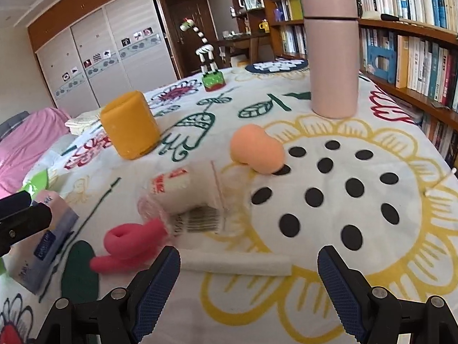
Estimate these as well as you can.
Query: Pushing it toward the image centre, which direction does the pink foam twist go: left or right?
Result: right
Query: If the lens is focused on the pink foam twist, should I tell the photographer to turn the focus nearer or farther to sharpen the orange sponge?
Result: farther
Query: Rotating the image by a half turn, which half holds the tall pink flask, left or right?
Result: left
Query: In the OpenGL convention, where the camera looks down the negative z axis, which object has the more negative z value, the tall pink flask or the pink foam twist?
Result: the tall pink flask
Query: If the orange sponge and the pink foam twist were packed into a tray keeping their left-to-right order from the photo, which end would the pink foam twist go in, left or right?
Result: left
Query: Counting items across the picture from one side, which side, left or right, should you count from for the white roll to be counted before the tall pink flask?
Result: left
